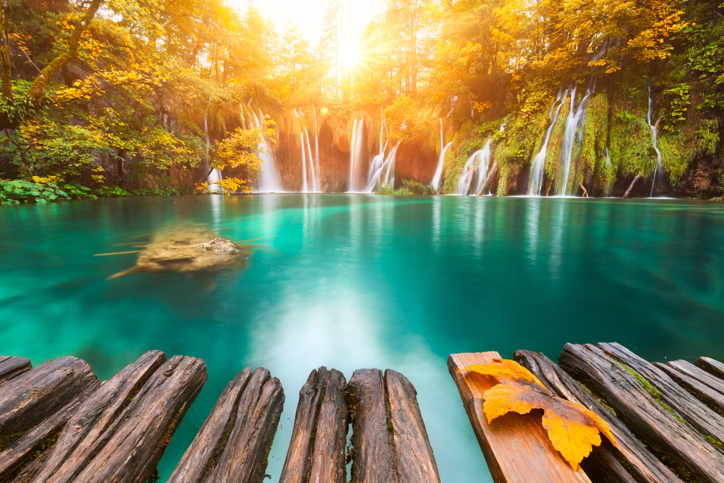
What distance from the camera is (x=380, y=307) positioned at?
98.5 inches

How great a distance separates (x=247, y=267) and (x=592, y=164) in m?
15.1

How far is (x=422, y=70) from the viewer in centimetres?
2448

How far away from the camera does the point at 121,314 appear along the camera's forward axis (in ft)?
7.37

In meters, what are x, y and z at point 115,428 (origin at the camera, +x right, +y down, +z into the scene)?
(-0.87, 0.66, 0.94)

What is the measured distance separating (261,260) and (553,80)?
1819 centimetres

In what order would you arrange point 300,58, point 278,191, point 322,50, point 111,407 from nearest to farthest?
point 111,407, point 278,191, point 300,58, point 322,50

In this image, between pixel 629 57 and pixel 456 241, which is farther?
pixel 629 57

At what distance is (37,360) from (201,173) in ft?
58.9

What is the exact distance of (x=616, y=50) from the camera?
1230 cm

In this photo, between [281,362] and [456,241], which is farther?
[456,241]

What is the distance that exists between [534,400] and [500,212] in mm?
8401

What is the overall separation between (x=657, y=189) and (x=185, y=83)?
20406mm

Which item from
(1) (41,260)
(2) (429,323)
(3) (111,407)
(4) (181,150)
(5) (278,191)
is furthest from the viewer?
(5) (278,191)

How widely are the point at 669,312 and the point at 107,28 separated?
1498 cm

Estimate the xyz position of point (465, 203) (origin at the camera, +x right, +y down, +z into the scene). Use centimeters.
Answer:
(439, -161, 1135)

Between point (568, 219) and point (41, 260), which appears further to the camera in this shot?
point (568, 219)

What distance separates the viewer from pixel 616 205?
955 centimetres

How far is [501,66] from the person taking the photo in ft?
53.1

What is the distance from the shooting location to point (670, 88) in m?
11.5

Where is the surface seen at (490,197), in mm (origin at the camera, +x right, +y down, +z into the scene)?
(6771, -2331, 14078)

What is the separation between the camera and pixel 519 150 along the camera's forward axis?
13.7m

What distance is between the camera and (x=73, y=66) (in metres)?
11.6
